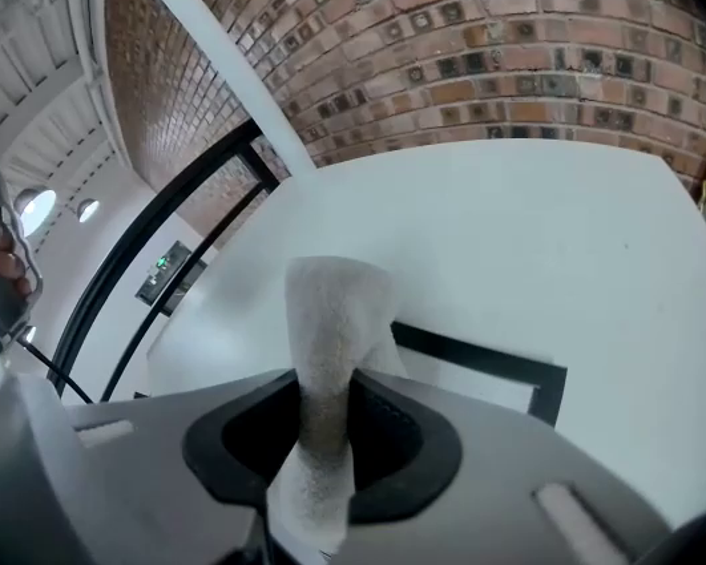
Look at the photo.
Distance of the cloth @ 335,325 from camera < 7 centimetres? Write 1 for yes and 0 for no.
0
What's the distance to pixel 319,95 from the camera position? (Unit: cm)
49.0 centimetres
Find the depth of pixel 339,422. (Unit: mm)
96 millimetres
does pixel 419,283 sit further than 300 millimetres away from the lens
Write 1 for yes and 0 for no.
0
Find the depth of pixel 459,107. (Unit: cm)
37.1 centimetres
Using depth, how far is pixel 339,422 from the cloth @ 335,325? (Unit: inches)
2.1 inches
